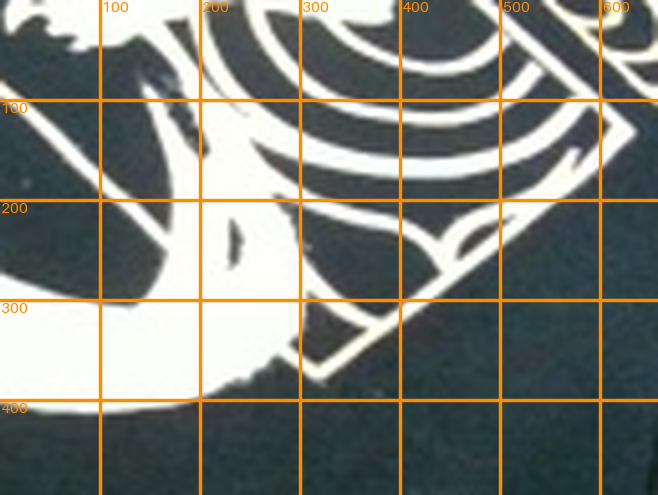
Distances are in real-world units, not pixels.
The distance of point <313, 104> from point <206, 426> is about 4.5 centimeters.
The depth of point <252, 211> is 12.6 centimeters.
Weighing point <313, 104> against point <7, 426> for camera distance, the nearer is point <7, 426>.
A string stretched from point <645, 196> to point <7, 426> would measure 7.8 centimeters.
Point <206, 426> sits 11.0 centimeters from the camera.
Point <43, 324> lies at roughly 11.3 centimeters from the camera.
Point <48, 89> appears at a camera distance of 13.1 centimeters.
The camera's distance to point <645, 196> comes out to 13.7 centimeters.
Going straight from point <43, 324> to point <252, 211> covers 2.7 centimeters.
